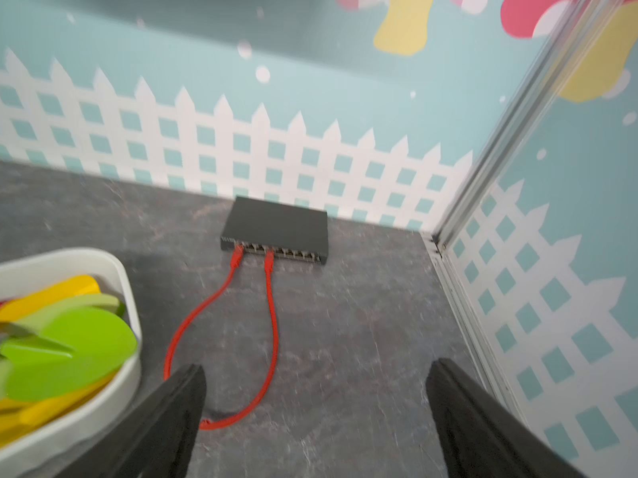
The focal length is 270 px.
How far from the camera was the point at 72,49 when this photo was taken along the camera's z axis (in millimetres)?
381

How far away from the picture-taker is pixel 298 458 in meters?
0.250

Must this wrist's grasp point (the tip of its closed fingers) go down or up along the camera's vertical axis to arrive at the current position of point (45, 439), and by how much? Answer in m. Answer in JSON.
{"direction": "down", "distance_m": 0.085}

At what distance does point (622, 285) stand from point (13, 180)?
815mm

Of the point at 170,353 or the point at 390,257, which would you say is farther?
the point at 390,257

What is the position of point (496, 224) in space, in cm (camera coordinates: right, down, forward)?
(29.9, -2.3, 45.6)

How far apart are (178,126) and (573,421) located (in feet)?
2.158

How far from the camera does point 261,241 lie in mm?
397

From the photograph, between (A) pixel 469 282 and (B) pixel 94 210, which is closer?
(B) pixel 94 210

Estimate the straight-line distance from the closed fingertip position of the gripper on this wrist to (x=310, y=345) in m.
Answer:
0.242

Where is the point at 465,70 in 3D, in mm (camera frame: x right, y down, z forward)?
(227, -244, 411)

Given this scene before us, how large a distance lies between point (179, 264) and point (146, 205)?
0.457ft

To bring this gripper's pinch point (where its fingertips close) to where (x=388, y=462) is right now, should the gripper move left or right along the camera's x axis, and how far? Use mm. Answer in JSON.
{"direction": "right", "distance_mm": 67}

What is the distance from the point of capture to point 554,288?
34.8 centimetres

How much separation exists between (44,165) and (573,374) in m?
0.862

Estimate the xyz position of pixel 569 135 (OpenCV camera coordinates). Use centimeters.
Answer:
(33.1, -12.8, 35.5)

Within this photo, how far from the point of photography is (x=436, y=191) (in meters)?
0.536

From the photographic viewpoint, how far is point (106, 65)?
393mm

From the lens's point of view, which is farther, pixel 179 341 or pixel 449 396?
pixel 179 341

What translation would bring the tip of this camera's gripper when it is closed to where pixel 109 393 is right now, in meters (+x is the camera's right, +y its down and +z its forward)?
(-0.161, 0.063, 0.111)

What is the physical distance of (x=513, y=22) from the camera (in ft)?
1.236

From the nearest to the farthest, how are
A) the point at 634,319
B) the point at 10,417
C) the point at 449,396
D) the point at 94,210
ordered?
the point at 449,396
the point at 10,417
the point at 634,319
the point at 94,210

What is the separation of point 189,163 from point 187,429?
48.9 centimetres

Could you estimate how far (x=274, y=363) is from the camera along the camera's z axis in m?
0.300

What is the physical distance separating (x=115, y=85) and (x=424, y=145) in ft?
1.703

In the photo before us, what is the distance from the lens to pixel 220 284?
14.13 inches

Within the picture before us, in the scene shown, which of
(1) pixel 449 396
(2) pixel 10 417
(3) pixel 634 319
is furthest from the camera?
(3) pixel 634 319
